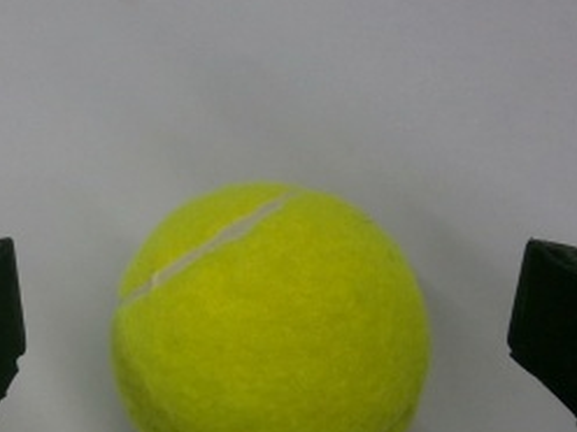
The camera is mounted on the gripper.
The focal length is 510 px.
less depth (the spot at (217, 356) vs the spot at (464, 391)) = The spot at (217, 356).
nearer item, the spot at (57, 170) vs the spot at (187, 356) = The spot at (187, 356).
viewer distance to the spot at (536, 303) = 9.1 centimeters.
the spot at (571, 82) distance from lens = 19.5 centimeters.
